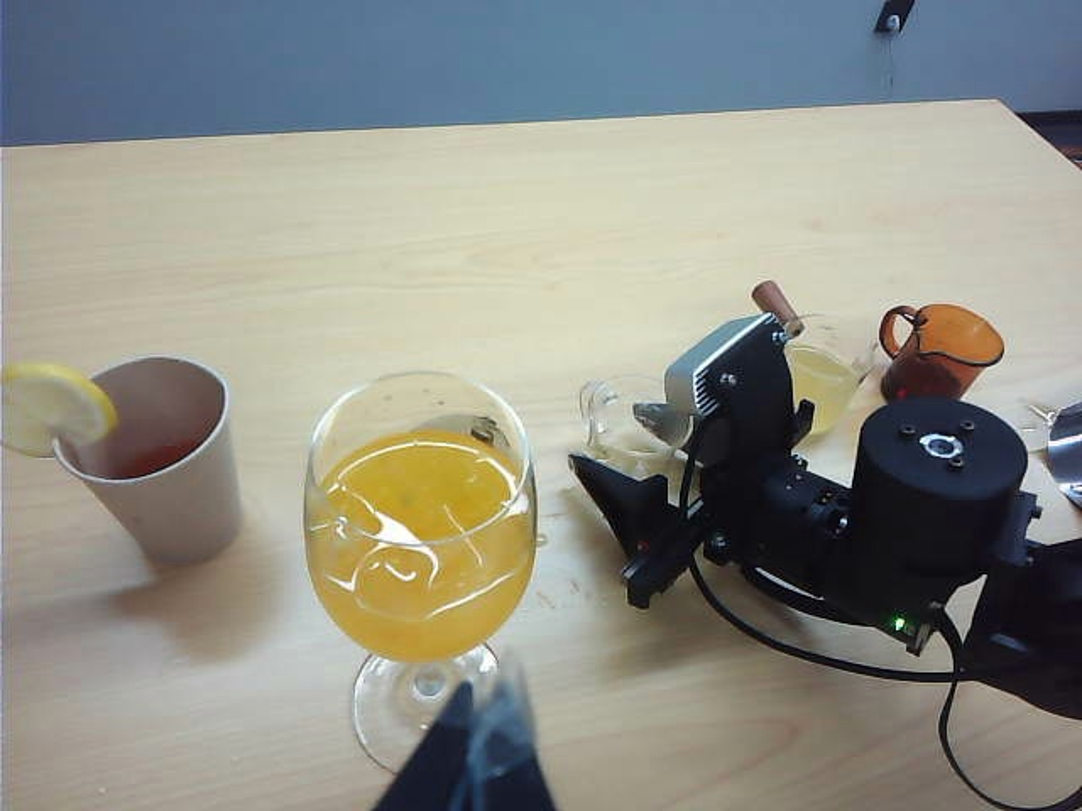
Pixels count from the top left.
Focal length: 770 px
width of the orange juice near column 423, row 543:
7.1 centimetres
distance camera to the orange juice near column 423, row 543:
22.9 centimetres
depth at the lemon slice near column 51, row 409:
33.8 centimetres
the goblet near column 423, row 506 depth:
25.1 centimetres
